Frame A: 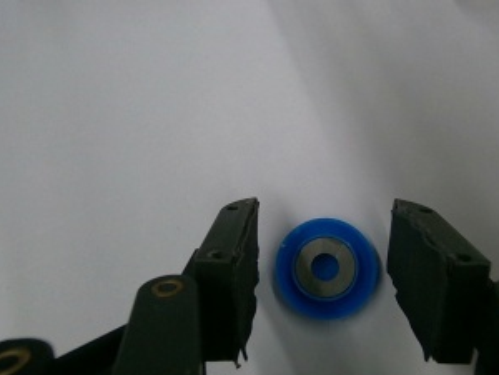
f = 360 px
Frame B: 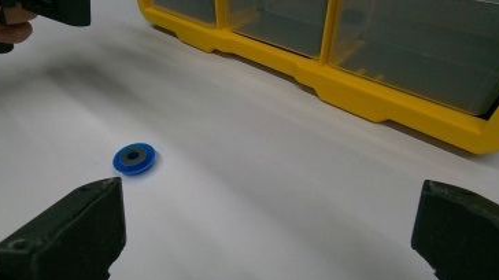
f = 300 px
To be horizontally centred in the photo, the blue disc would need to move right.
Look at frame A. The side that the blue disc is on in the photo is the right.
